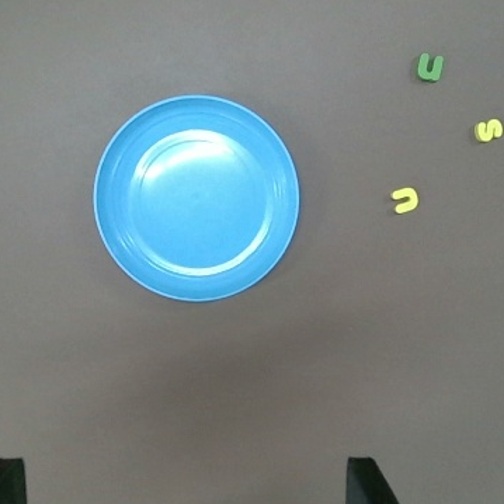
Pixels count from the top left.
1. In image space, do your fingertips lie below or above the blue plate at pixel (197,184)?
Below.
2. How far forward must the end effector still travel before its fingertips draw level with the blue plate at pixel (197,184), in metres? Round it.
0.39 metres.
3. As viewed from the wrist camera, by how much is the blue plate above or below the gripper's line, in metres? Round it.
Up 0.11 metres.
